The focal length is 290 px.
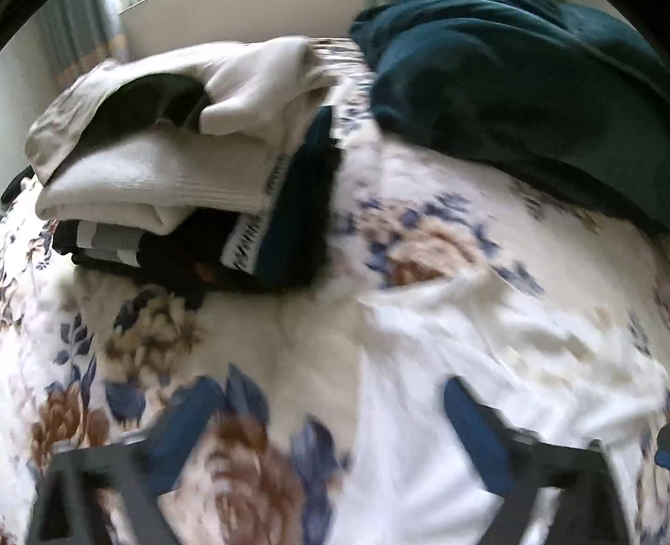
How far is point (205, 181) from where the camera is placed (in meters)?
0.20

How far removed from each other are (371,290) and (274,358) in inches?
4.27

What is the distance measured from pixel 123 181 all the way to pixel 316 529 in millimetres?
319

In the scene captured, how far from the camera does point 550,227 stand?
31.0 centimetres

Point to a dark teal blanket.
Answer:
[533,87]

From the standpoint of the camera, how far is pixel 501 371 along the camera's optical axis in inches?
8.84

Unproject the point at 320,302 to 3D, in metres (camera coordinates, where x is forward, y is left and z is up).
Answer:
(0.256, 0.013, -0.027)

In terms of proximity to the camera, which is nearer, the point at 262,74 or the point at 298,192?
the point at 262,74

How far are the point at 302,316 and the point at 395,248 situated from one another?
0.390ft

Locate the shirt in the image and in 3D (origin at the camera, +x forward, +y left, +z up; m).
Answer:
(487, 351), at (0.239, -0.149, -0.074)

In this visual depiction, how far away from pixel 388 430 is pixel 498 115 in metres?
0.42

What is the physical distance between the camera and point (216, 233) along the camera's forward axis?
22.0cm

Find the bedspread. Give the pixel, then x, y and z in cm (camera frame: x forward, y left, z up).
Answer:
(94,332), at (22.1, 26.2, -5.9)

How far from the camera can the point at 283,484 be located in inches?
6.40

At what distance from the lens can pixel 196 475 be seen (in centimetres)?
16.0

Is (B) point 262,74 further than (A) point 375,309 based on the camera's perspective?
No

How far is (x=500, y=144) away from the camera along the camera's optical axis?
33.2 centimetres

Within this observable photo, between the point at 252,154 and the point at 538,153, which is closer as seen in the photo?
the point at 252,154

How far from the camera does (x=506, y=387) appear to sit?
8.48 inches

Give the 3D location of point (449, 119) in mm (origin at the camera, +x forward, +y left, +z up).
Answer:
(345, -166, 225)
